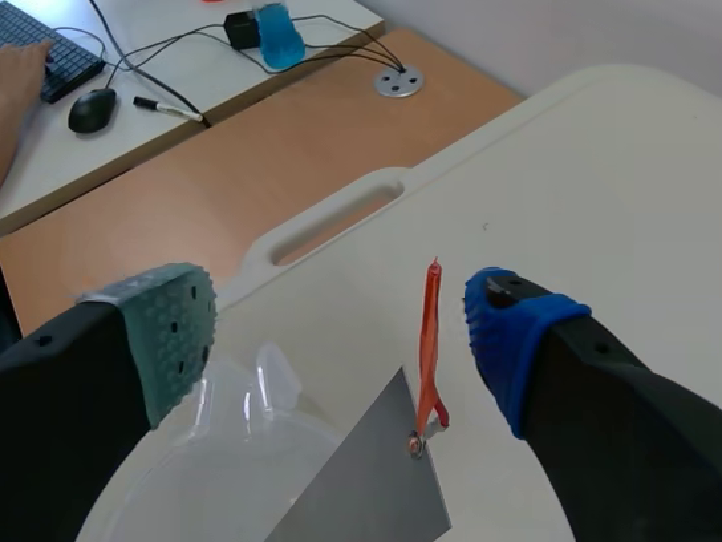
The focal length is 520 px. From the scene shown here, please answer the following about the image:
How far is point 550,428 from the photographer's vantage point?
0.106 m

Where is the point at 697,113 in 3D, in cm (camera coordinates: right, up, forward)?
(23.9, 11.2, 35.4)

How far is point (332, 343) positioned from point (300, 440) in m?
0.058

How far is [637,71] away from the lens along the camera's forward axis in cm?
38.7

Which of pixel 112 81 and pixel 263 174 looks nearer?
pixel 263 174

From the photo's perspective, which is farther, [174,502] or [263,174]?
[263,174]

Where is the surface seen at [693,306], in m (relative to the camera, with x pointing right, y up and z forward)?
(0.183, -0.019, 0.274)

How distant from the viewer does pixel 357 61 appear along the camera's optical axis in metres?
0.834

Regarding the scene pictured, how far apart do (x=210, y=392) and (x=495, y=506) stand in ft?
0.517

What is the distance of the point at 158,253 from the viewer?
26.18 inches

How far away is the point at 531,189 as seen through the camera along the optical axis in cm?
33.9

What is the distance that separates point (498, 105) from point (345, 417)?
58.7 cm

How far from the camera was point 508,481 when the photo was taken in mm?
240

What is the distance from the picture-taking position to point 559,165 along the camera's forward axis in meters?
0.347

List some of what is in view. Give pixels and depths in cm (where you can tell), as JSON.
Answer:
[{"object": "mouse", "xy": [92, 109], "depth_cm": 81.3}, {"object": "keyboard", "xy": [28, 37]}, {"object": "beaker", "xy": [195, 490]}]

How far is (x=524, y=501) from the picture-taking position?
0.768 feet

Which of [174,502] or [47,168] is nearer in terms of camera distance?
[174,502]

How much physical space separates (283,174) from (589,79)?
42.8cm
